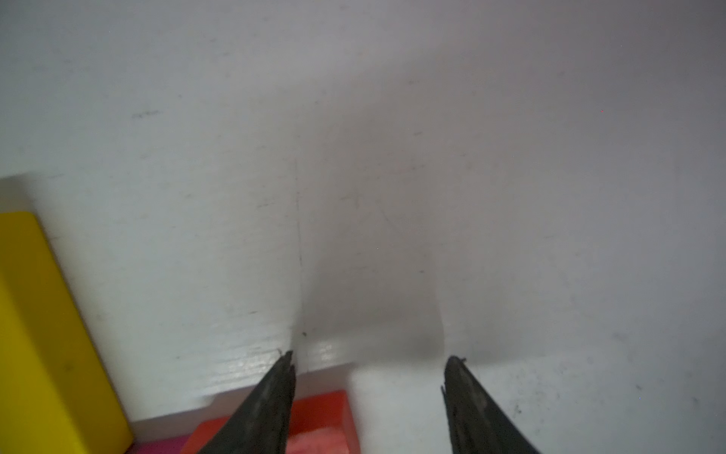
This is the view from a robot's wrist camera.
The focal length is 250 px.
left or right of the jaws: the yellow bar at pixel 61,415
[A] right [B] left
B

